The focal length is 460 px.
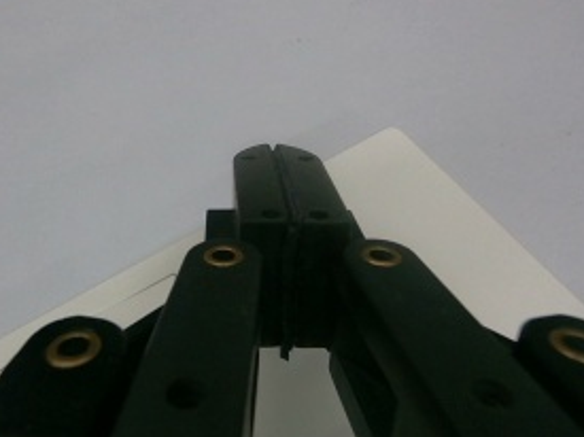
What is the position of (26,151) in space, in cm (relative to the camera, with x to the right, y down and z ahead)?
(-10.7, -2.7, 17.3)

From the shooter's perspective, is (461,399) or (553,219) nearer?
(461,399)

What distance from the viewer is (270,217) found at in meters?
0.088

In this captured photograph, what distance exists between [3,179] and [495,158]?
7.15 inches

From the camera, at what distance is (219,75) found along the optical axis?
0.192 meters

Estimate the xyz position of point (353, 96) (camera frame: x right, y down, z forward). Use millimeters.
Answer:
(24, -48, 183)

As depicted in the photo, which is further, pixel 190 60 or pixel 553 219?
pixel 190 60

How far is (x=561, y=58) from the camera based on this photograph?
0.191m

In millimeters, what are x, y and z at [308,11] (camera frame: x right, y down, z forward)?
(8, -96, 213)

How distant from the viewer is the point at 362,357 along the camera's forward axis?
0.078 meters

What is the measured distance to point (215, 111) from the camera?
0.181 m

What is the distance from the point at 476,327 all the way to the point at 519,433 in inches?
0.66

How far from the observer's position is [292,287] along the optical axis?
88mm

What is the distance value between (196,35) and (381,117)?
9.5 centimetres

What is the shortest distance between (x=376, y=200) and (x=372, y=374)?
6.1 centimetres

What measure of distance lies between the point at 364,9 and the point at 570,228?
4.98 inches

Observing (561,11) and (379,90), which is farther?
(561,11)

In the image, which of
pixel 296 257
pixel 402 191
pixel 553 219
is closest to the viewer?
pixel 296 257

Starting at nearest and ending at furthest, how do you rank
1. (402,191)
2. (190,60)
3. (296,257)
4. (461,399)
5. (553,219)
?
(461,399) < (296,257) < (402,191) < (553,219) < (190,60)

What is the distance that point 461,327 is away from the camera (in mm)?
65

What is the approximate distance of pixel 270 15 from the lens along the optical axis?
0.212m

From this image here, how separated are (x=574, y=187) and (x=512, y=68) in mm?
57

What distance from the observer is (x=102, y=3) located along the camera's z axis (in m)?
0.223
